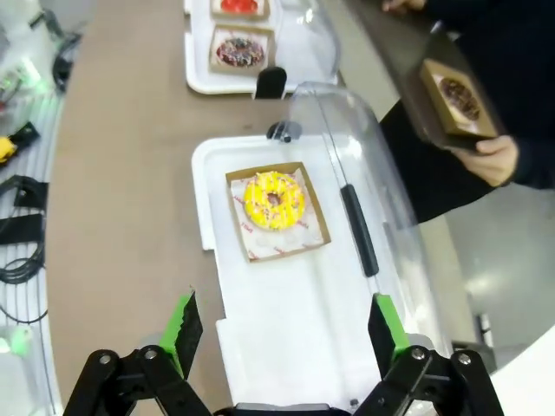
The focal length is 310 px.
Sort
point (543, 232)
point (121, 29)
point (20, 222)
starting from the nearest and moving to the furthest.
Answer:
1. point (20, 222)
2. point (121, 29)
3. point (543, 232)

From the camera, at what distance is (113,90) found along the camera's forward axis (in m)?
0.510

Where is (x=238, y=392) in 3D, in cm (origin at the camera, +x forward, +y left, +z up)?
(36.7, 5.2, -23.3)

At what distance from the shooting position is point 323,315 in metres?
0.448

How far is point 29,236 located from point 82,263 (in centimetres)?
24.3

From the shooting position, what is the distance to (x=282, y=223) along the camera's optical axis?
0.461m

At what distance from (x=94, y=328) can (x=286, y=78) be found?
0.521m

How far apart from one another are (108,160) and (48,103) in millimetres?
407

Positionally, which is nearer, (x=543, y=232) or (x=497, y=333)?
(x=497, y=333)

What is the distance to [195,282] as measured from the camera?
0.431m

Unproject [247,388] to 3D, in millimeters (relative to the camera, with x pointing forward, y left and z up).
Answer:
(379, 41, -235)

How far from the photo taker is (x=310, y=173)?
0.528 metres

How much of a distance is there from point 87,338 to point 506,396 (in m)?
0.818

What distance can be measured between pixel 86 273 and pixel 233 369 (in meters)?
0.252

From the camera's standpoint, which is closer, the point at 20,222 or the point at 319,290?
the point at 319,290

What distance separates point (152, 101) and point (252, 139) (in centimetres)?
20.8

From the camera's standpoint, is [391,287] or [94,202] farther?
[391,287]

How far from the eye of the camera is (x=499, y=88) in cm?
48.6

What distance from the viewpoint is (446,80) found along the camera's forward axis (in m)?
0.443

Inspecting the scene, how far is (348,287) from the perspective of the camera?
0.473 metres

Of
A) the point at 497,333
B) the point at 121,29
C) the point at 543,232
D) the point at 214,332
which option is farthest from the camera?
the point at 543,232

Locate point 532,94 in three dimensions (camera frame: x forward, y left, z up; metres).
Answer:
(0.416, -0.478, 0.226)

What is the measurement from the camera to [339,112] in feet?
1.202
